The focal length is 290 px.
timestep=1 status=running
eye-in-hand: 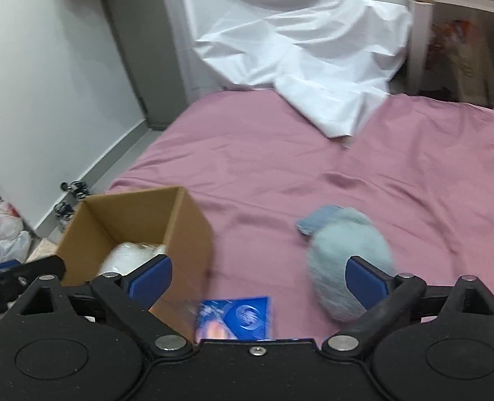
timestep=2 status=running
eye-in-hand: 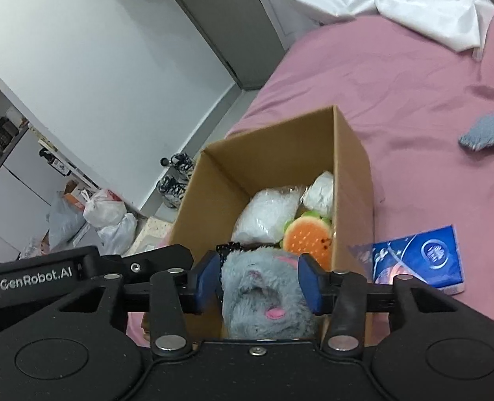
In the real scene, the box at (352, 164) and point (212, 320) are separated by 18.9 centimeters, point to point.
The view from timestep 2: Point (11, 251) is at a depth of 173.8 centimeters.
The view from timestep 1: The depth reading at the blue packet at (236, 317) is 25.9 centimeters.
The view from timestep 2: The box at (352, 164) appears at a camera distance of 21.8 centimeters.
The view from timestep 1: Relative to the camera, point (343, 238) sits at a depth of 22.7 centimeters.
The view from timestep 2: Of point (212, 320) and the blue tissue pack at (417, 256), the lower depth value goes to the blue tissue pack at (417, 256).
